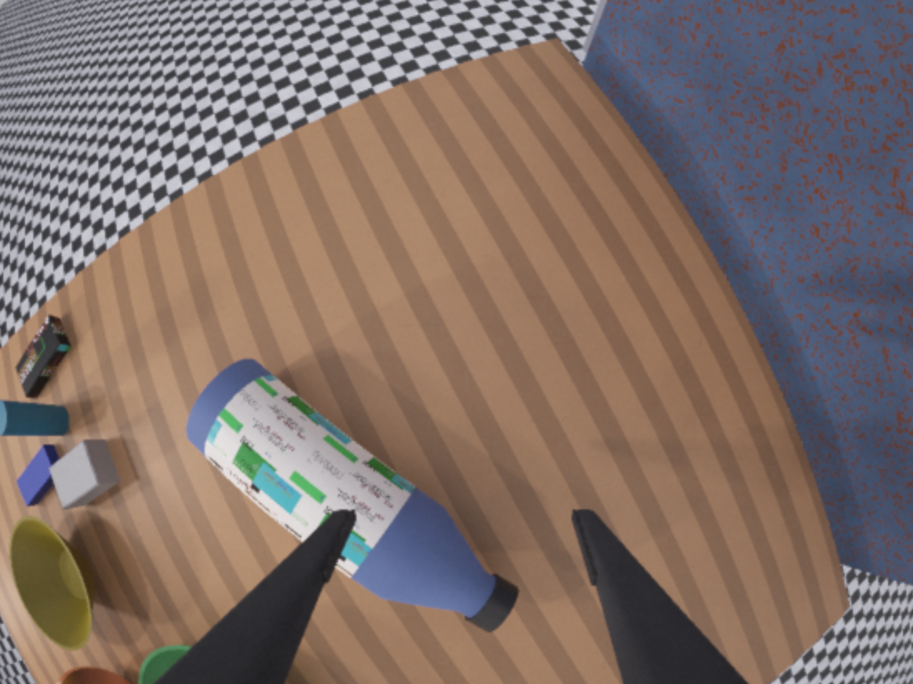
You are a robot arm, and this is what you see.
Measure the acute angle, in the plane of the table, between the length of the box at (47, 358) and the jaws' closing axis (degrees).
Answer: 42
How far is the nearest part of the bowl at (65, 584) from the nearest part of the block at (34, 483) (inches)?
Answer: 1.1
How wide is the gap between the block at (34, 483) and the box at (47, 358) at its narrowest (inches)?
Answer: 1.7
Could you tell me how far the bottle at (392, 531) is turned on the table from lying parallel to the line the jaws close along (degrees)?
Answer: 36
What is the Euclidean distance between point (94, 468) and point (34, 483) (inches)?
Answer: 3.7
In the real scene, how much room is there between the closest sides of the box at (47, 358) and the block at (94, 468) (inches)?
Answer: 2.7
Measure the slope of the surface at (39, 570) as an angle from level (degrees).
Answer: 50
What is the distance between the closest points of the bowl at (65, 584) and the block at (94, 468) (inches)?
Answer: 0.6
